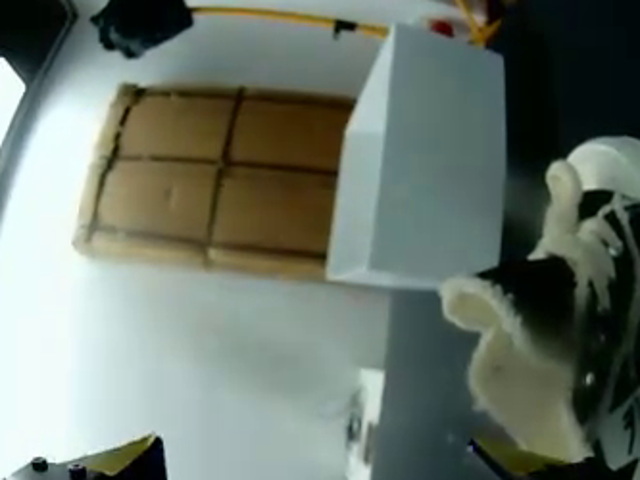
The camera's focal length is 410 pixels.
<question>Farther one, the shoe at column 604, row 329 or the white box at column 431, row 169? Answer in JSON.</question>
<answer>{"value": "white box"}</answer>
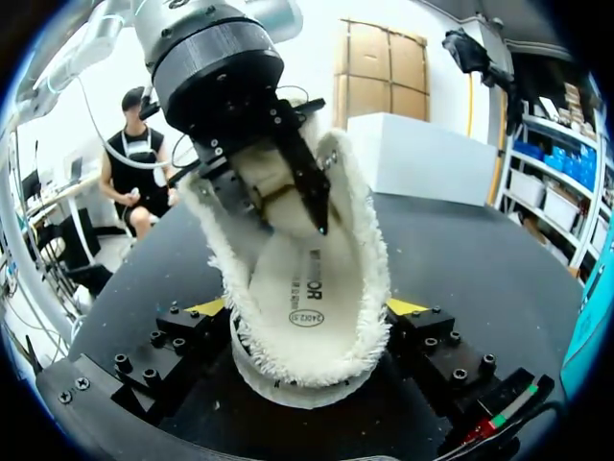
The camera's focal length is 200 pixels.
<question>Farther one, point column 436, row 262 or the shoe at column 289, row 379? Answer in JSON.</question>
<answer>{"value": "point column 436, row 262"}</answer>
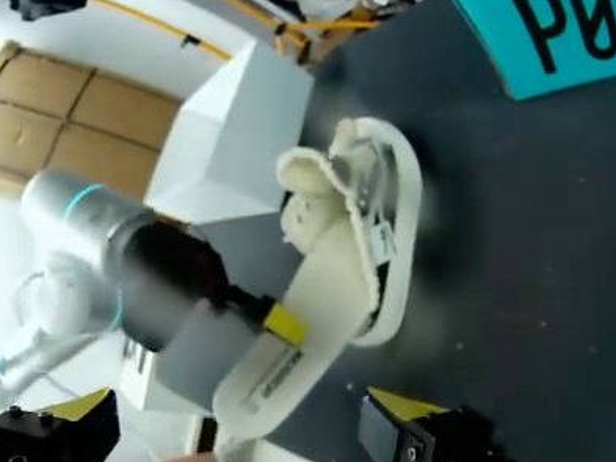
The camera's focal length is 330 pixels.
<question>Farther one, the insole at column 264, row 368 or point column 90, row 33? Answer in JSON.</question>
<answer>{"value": "point column 90, row 33"}</answer>
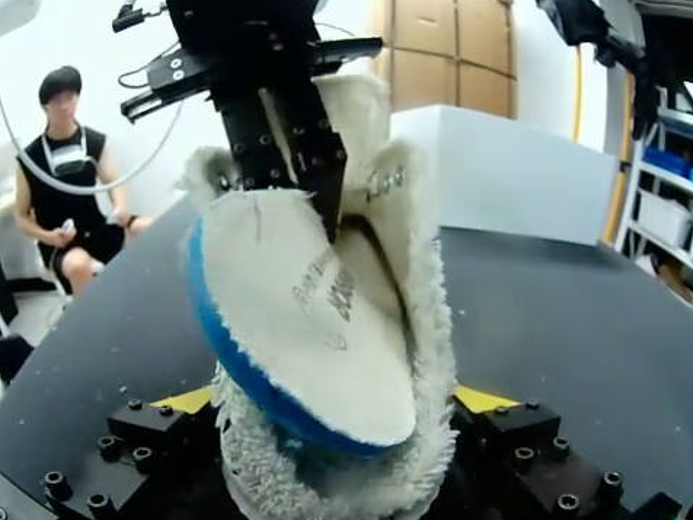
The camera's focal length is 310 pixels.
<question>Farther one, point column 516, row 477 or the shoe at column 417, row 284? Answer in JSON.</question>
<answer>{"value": "shoe at column 417, row 284"}</answer>
